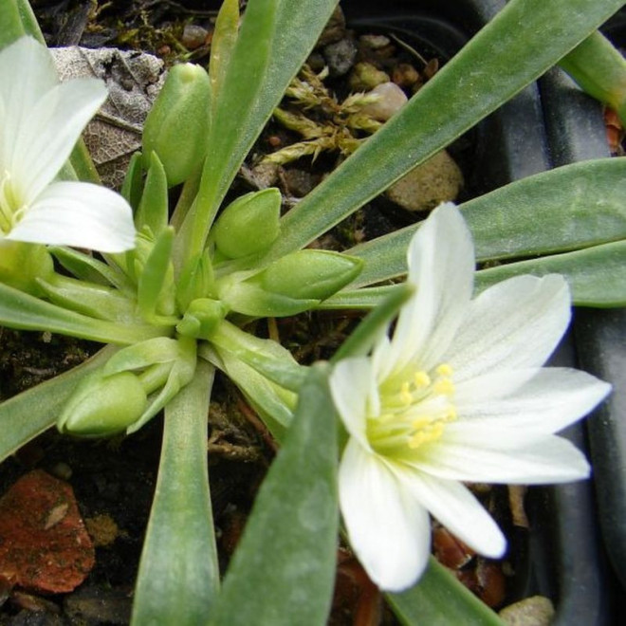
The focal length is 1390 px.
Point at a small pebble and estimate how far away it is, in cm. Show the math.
Position in the image: (428, 184)
Edge pixels: (393, 201), (459, 169)
Apparent span = sqrt((459 - 393)^2 + (201 - 169)^2) = 73 px
Real span: about 1.0 cm
Depth = focal length * real span / apparent span = 1390 * 1.0 / 73 = 19.0 cm
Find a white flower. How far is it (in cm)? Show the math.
Position in the image: (453, 406)
Edge pixels: (385, 588), (505, 281)
Apparent span = sqrt((505 - 385)^2 + (588 - 281)^2) = 330 px
Real span: about 3.3 cm
Depth = focal length * real span / apparent span = 1390 * 3.3 / 330 = 13.9 cm
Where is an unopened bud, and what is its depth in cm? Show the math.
Position in the image: (288, 284)
Edge pixels: (222, 301), (360, 265)
Apparent span = sqrt((360 - 222)^2 + (301 - 265)^2) = 143 px
Real span: about 1.6 cm
Depth = focal length * real span / apparent span = 1390 * 1.6 / 143 = 15.6 cm
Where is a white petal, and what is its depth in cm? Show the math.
Position in the image: (433, 290)
Edge pixels: (414, 366), (454, 207)
Apparent span = sqrt((454 - 414)^2 + (366 - 207)^2) = 164 px
Real span: about 1.6 cm
Depth = focal length * real span / apparent span = 1390 * 1.6 / 164 = 13.6 cm
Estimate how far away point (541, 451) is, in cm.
13.4
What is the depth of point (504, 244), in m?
0.171
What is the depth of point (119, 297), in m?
0.164
